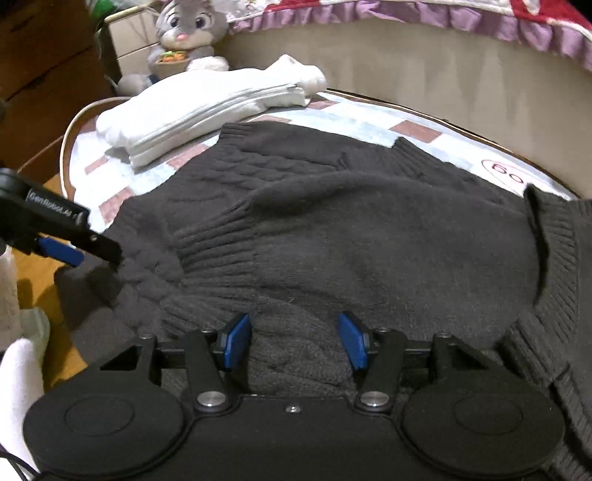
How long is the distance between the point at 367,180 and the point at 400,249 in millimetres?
48

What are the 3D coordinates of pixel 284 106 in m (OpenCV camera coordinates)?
(-0.018, -0.272, 0.448)

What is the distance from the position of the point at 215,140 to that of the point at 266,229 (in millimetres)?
291

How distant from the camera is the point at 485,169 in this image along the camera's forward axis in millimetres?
294

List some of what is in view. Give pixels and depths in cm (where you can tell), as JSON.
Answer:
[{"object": "plush rabbit", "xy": [184, 33], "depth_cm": 50.4}, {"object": "folded white garment", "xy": [199, 107], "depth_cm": 37.4}, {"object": "bed", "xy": [425, 70], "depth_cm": 35.6}, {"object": "dark grey cable-knit sweater", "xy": [333, 229]}]

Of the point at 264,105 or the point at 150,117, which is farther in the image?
the point at 264,105

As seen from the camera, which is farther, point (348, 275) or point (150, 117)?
point (150, 117)

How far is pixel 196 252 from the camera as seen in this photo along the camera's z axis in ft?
0.590

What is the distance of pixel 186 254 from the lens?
181 mm

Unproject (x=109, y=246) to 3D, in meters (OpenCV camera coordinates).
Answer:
(-0.149, -0.008, 0.187)

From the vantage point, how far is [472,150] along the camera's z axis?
326 millimetres

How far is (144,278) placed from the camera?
7.14 inches

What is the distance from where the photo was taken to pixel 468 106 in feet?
1.112

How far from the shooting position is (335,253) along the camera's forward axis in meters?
0.156

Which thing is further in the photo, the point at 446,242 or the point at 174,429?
the point at 446,242

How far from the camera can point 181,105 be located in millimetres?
378

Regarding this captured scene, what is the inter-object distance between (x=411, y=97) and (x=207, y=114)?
36.0 centimetres

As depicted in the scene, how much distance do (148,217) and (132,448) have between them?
239mm
